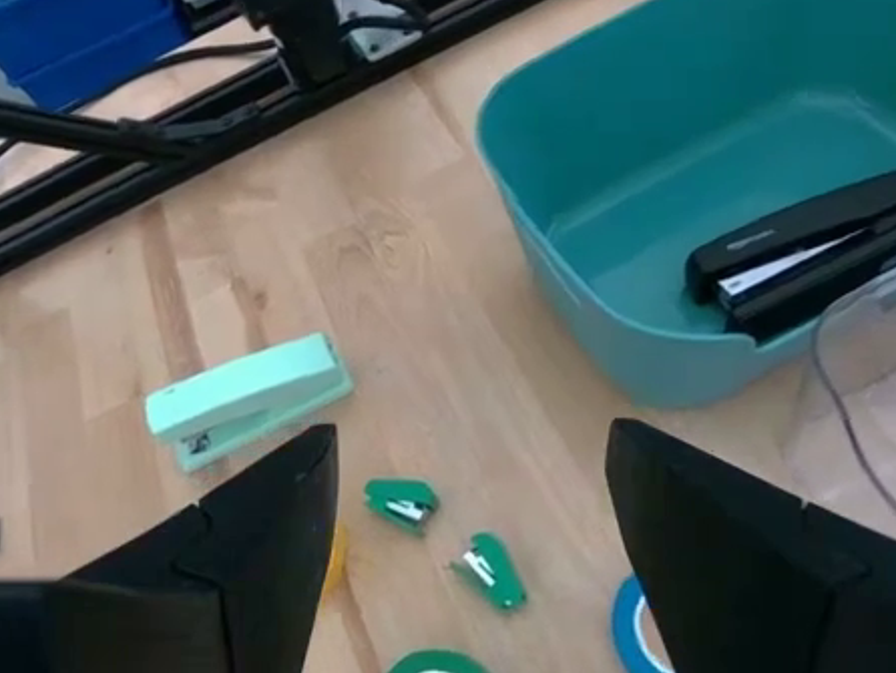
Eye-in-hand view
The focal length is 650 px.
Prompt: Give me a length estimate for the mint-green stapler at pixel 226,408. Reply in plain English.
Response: close to 11.3 centimetres

